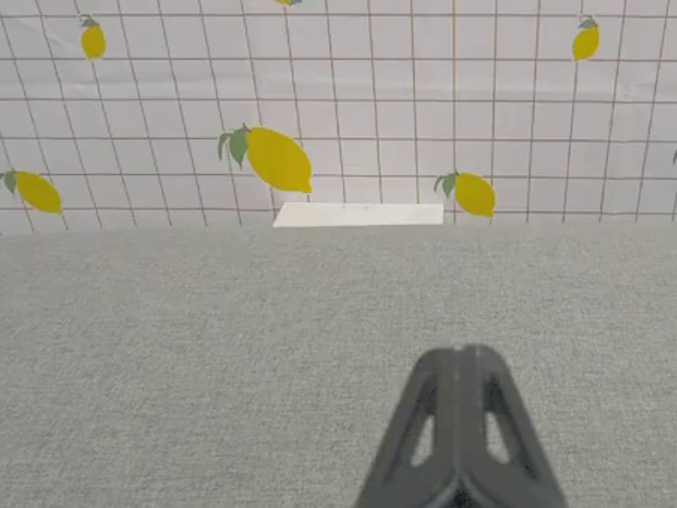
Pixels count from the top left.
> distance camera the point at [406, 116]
The range from the camera to the point at [406, 116] is 946 millimeters.
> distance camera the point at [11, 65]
The range from the camera to the point at [11, 65] is 998 millimeters.
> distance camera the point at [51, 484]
The range from the camera to the point at [51, 484] is 294 millimeters.
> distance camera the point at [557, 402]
The range from the camera to the point at [557, 402] is 293 millimeters.
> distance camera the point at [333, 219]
The range from the camera to the point at [333, 219] is 992 millimeters.
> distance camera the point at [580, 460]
The range from the camera to the point at [580, 460] is 264 millimeters.
